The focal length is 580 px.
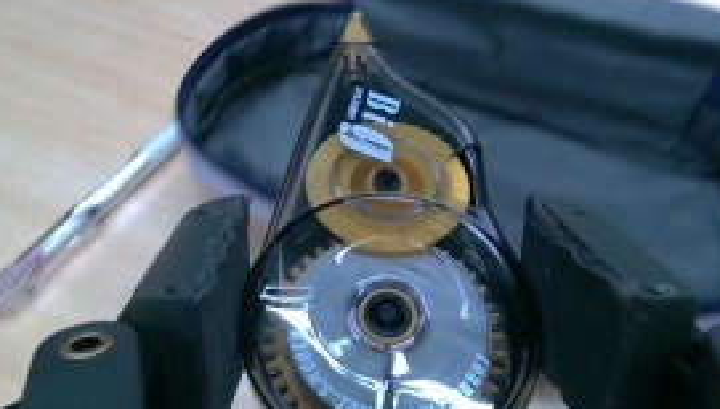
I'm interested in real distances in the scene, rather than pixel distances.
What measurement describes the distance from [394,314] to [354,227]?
0.014 m

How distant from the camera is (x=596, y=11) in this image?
0.219 m

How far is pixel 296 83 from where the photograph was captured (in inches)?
10.63

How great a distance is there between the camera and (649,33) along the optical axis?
0.208 m

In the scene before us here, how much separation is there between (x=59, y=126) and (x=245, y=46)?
11.1cm

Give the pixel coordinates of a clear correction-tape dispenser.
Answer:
(381,296)

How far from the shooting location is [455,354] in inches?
3.21

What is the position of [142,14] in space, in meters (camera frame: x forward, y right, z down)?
(0.336, -0.129, -0.112)

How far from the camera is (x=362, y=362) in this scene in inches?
3.20

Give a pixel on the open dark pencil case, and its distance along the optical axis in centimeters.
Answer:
(599, 152), 23.2 centimeters

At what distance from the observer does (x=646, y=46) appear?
211 mm

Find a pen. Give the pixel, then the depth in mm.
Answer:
(75,227), 235 mm

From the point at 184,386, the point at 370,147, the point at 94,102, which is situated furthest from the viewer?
the point at 94,102

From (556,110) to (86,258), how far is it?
20.3 centimetres

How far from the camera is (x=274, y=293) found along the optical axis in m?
0.086

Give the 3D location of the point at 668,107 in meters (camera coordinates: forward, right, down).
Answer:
(0.221, 0.116, -0.037)

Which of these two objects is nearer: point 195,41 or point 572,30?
point 572,30

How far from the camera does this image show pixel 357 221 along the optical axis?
3.47 inches

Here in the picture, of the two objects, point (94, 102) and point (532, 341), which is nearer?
point (532, 341)

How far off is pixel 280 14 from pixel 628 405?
0.224 meters
